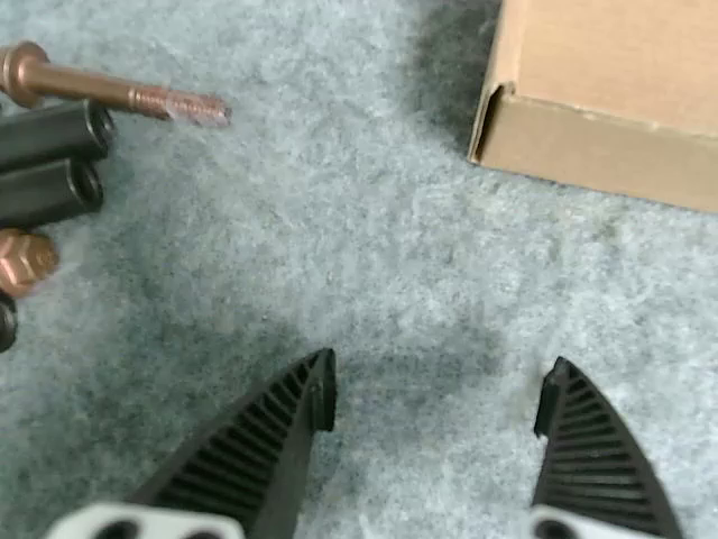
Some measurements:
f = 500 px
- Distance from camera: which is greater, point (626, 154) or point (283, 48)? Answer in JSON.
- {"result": "point (283, 48)"}
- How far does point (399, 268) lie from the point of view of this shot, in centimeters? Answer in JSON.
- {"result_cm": 14.3}
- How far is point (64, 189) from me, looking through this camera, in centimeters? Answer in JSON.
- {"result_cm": 14.0}
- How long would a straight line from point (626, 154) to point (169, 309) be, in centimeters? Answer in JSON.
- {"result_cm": 12.7}
